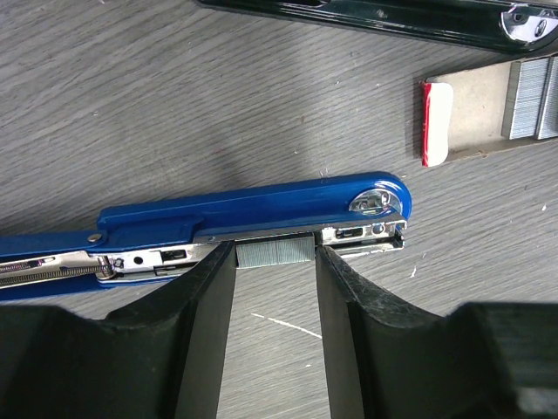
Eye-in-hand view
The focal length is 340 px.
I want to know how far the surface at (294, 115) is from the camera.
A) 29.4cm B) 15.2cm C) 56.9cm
B) 15.2cm
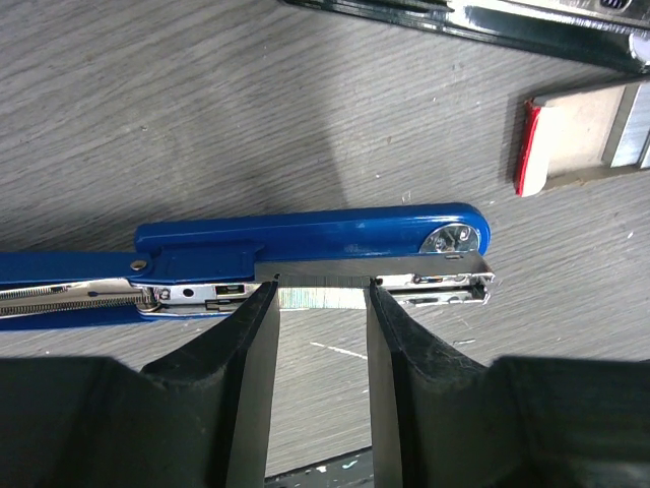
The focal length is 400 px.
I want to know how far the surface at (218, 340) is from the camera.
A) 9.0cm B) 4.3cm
A) 9.0cm
